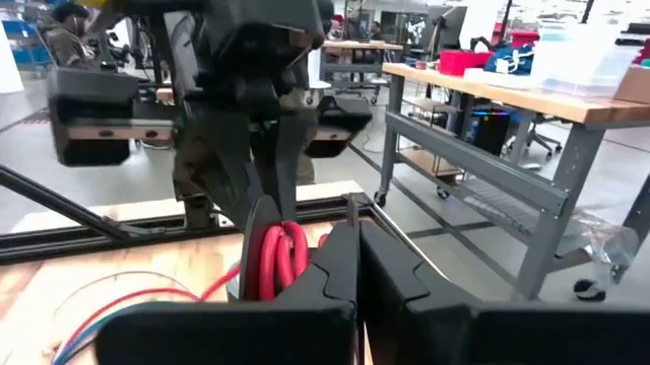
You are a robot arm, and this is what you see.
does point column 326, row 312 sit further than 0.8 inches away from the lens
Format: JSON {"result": true}
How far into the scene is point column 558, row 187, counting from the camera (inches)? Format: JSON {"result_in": 43.8}
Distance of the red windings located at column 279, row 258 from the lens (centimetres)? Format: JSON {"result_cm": 11.6}
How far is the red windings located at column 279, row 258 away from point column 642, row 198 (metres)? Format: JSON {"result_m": 1.831}
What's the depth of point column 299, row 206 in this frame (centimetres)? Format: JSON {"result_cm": 75.3}
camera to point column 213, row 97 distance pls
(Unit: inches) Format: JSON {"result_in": 7.2}
